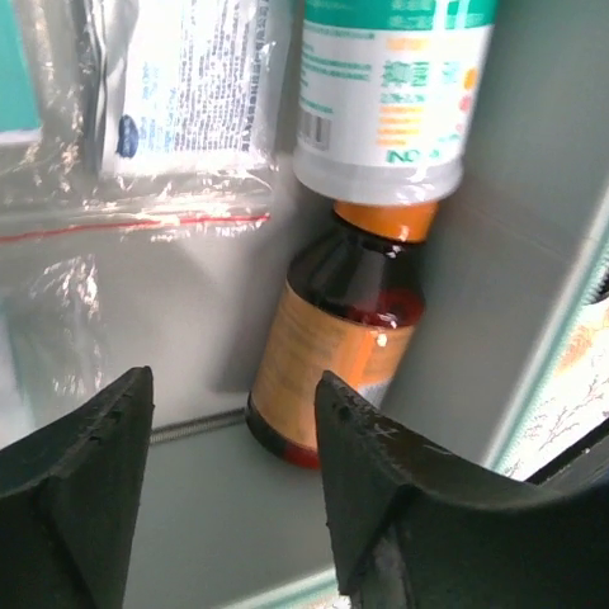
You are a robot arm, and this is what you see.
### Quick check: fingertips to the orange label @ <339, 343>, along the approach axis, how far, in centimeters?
1.6

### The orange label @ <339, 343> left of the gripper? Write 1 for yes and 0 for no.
0

